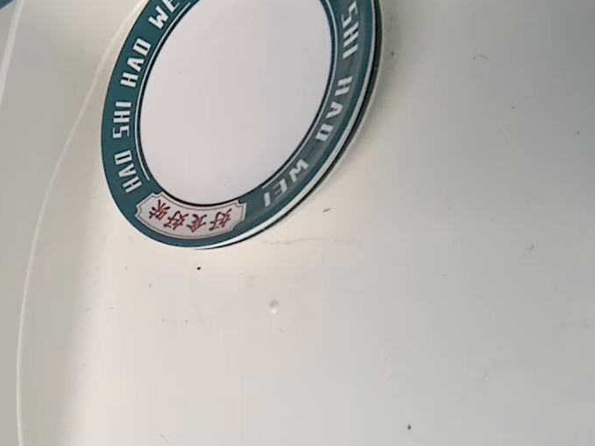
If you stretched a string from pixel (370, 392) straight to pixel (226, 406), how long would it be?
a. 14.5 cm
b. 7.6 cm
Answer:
b. 7.6 cm
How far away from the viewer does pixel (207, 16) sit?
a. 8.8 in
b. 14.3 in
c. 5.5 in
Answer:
b. 14.3 in
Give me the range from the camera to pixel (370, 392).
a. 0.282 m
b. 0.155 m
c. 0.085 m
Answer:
a. 0.282 m
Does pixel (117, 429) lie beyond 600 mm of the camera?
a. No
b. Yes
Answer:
a. No
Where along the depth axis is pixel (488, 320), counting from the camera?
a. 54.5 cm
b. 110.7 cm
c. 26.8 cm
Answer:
c. 26.8 cm
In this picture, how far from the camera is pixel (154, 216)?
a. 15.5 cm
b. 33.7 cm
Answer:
b. 33.7 cm
